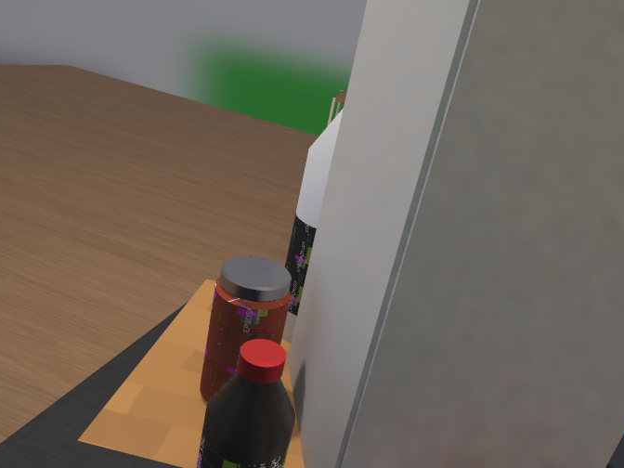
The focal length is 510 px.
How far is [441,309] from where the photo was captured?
326 mm

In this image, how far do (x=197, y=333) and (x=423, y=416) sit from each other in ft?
1.089

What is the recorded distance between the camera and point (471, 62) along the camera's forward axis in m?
0.266

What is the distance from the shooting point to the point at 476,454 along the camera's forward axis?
38.5 centimetres

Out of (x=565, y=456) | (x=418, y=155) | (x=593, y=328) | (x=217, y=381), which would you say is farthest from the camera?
(x=217, y=381)

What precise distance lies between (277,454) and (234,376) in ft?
0.191

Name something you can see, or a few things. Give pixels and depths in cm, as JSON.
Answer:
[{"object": "jar", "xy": [243, 315], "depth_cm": 45.7}, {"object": "bottle", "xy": [250, 413], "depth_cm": 32.6}]

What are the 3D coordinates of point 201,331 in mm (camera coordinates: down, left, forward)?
(116, 132, 621)

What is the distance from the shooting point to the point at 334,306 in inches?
16.98

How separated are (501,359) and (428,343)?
2.32 inches

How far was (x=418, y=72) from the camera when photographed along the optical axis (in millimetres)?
314

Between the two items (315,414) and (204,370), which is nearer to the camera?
(315,414)

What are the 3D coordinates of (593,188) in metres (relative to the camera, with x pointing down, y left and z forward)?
(-0.028, -0.172, 0.307)

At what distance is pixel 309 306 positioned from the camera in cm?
52.4

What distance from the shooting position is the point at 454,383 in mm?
353

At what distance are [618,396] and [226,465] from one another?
29.5 cm

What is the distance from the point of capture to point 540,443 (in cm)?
39.0
